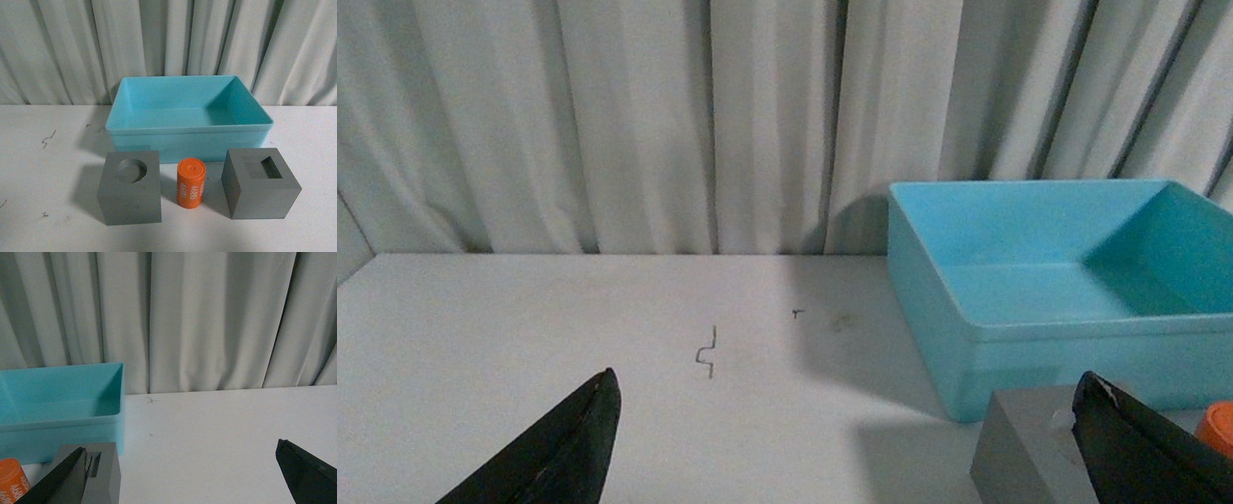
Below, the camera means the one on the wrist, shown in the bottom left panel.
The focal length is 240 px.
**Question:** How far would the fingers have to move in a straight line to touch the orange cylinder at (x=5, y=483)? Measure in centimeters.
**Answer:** It measures 31.4 centimeters.

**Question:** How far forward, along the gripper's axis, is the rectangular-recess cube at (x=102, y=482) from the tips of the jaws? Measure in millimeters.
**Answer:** Roughly 131 millimeters.

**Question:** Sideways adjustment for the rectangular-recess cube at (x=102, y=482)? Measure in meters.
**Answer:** From here, 0.074 meters to the left.

